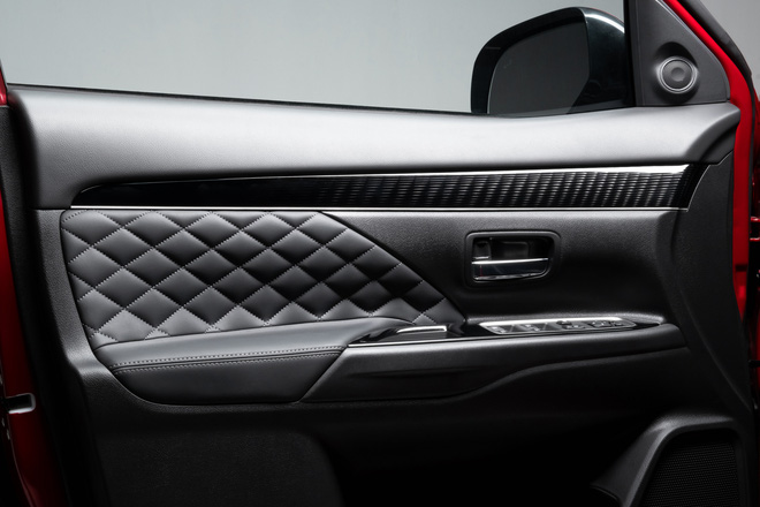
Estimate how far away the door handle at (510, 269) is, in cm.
154.9
